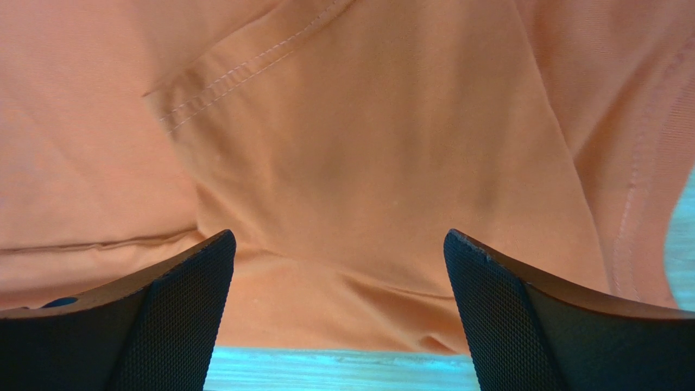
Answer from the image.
From the fingertips, how far forward (along the gripper axis) is the orange cloth @ (x=377, y=123)?
4.4 cm from the fingertips.
Follow the gripper's pointing line: does it get within 4 cm of the orange cloth @ (x=377, y=123)?
Yes
